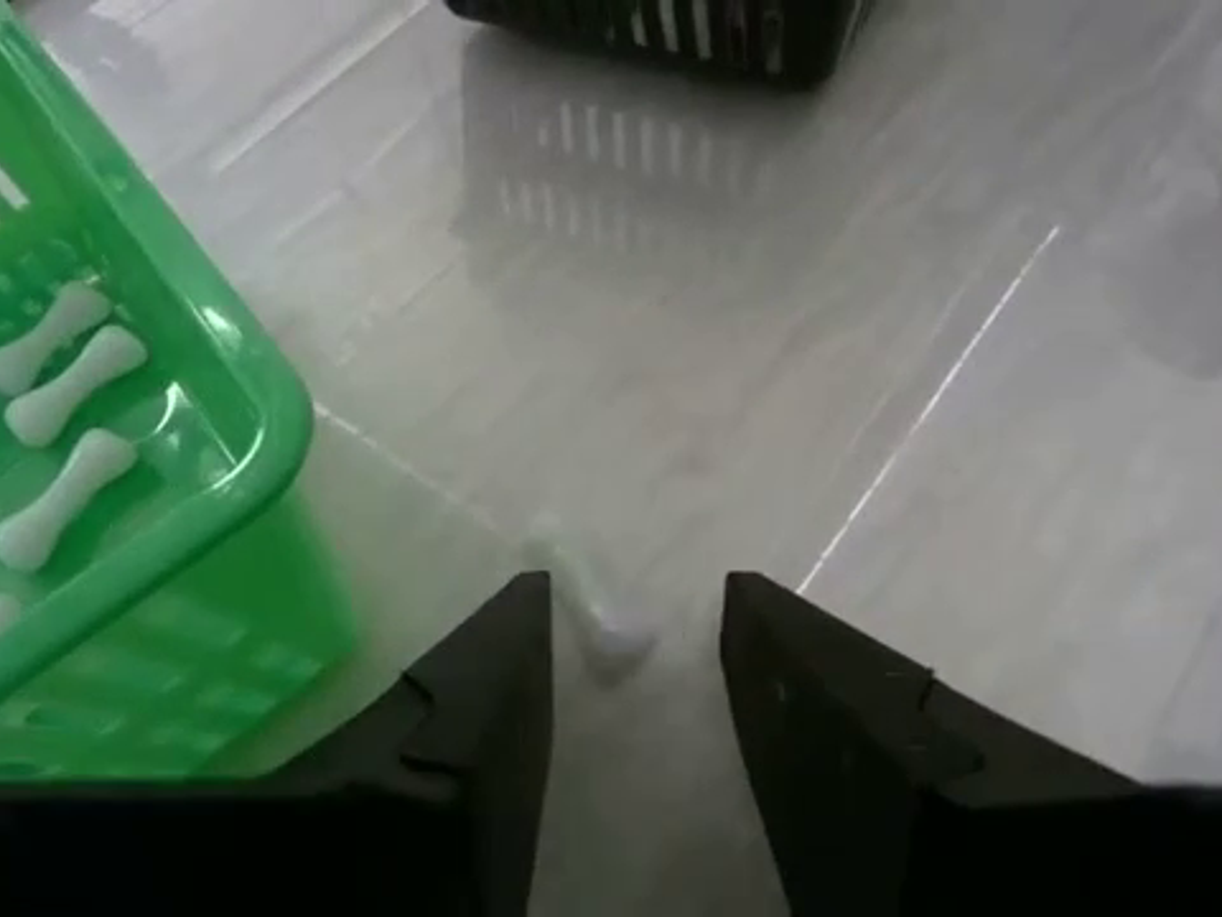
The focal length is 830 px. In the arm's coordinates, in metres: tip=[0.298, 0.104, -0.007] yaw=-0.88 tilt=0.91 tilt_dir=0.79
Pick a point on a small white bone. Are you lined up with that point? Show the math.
Small white bone: pixel (612, 632)
Going straight down, the gripper lands at: (645, 620)
Offset right in the image ~ -0.005 m
Offset up in the image ~ -0.001 m
Image right, in the arm's axes = (cos(yaw), sin(yaw)) = (cos(-0.88), sin(-0.88)) = (0.637, -0.771)
Image up, in the arm's axes = (-sin(yaw), cos(yaw)) = (0.771, 0.637)
Move = offset right * image right + offset up * image up = -0.005 * (0.637, -0.771) + (-0.001) * (0.771, 0.637) = (-0.004, 0.003) m
Target = tip + move = (0.298, 0.104) + (-0.004, 0.003) = (0.294, 0.107) m
Distance to move = sqrt((-0.004)**2 + 0.003**2) = 0.005 m
Lined up (within 0.02 m)? 0.005 < 0.02, so yes
